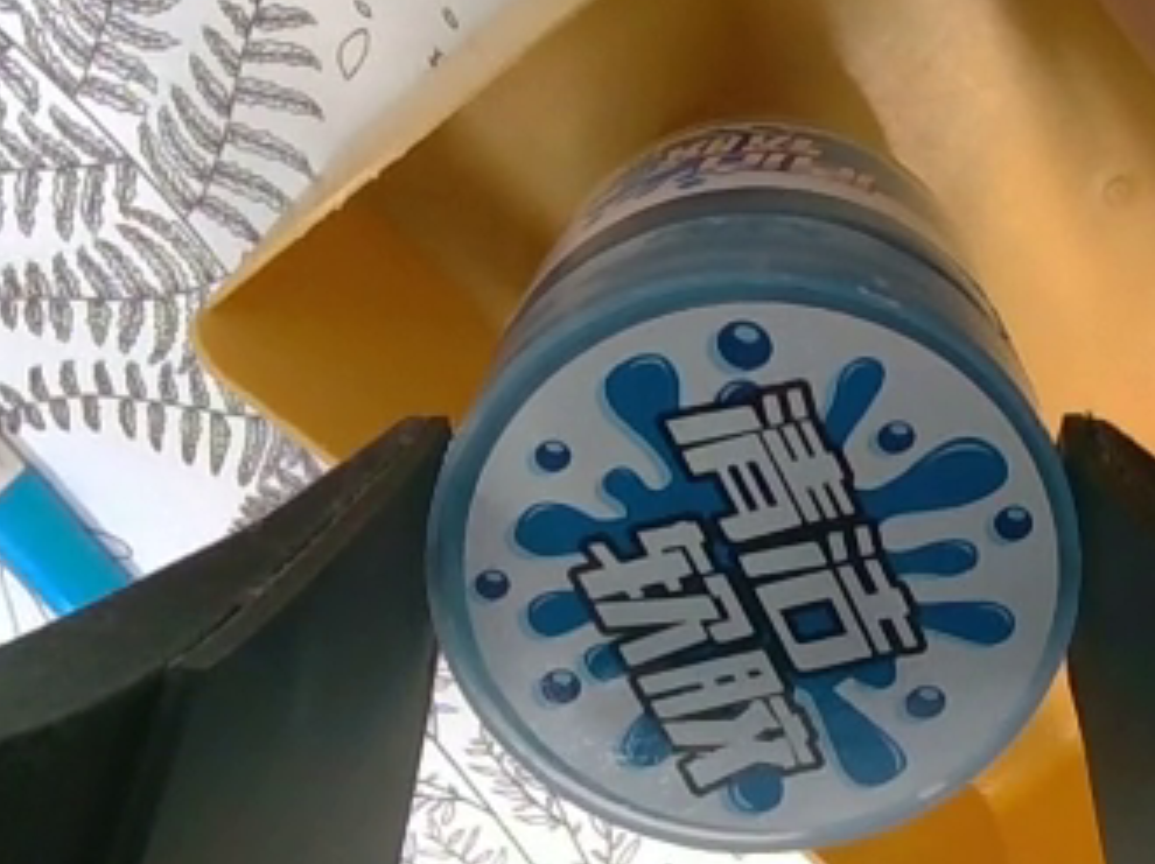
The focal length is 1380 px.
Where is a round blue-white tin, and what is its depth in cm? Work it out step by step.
Location: (757, 557)
Edge pixels: (452, 670), (1009, 354)
Span in the image = sqrt((1009 - 452)^2 + (670 - 354)^2) = 640 px
Real span ≈ 6.1 cm
Depth = focal length * real span / span in the image = 1380 * 6.1 / 640 = 13.2 cm
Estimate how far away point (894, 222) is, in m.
0.145
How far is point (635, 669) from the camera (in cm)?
13.2
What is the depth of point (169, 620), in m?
0.088
